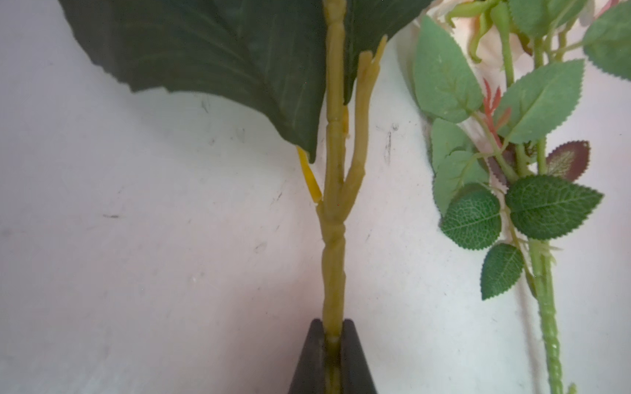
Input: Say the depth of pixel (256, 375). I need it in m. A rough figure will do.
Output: 0.09
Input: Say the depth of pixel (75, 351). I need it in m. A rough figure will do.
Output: 0.08
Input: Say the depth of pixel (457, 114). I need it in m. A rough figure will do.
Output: 0.13
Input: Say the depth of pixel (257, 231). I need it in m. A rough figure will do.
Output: 0.10
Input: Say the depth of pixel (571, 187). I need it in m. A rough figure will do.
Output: 0.10
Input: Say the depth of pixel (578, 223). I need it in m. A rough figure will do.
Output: 0.10
